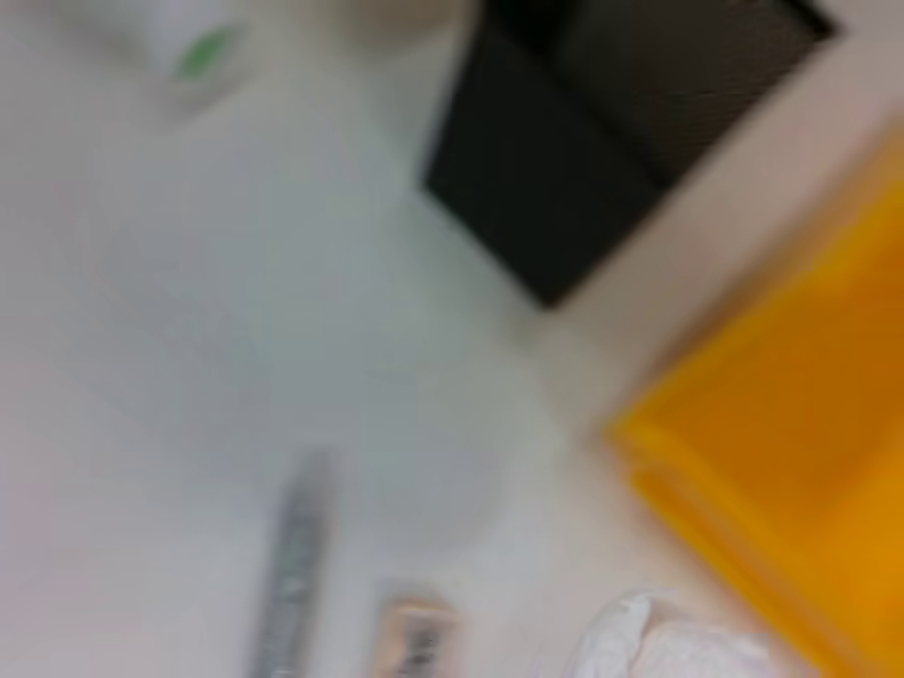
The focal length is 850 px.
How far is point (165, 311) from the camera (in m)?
0.29
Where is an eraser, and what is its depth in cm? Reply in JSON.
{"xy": [417, 637], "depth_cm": 28.0}
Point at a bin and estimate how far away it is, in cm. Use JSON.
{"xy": [791, 468], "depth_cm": 31.9}
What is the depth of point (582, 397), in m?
0.31
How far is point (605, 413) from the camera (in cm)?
31.4
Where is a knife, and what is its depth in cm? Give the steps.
Location: (290, 567)
Edge pixels: (271, 560), (321, 569)
Size in pixels = √((321 - 271)² + (569 - 560)²) = 51 px
True size ≈ 1.6 cm
Distance from the camera = focal length · true size / size in pixels = 850 · 1.6 / 51 = 26.7 cm
